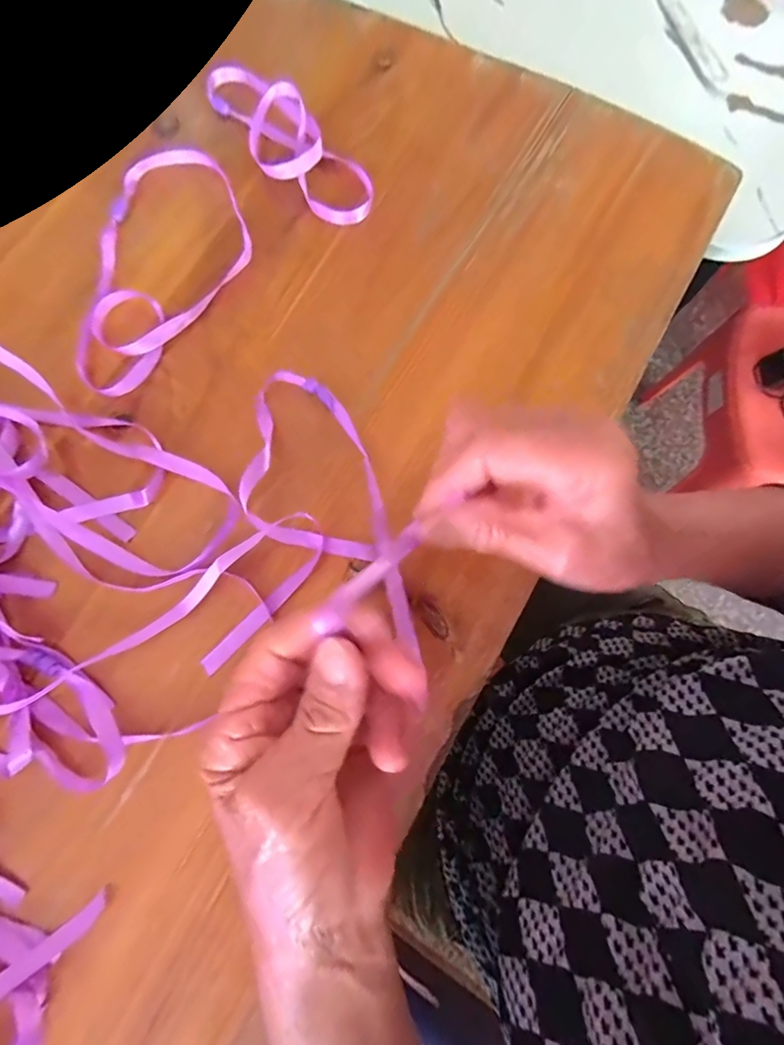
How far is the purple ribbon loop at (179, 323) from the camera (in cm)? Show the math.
Endpoints: (230, 184), (76, 360)
True size ≈ 15.9 cm
Apparent size = √((230 - 76)² + (360 - 184)²) = 234 px
Focal length ≈ 470 px
Depth = focal length · true size / apparent size = 470 · 15.9 / 234 = 31.9 cm
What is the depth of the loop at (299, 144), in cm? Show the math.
Endpoints: (225, 63), (357, 224)
True size ≈ 15.0 cm
Apparent size = √((357 - 225)² + (224 - 63)²) = 208 px
Depth = focal length · true size / apparent size = 470 · 15.0 / 208 = 33.9 cm
